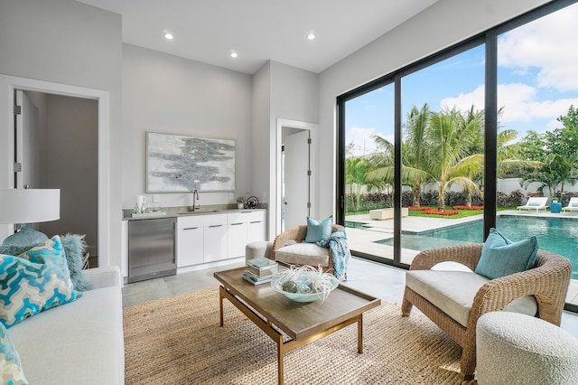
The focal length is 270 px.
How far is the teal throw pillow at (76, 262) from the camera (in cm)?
182.8
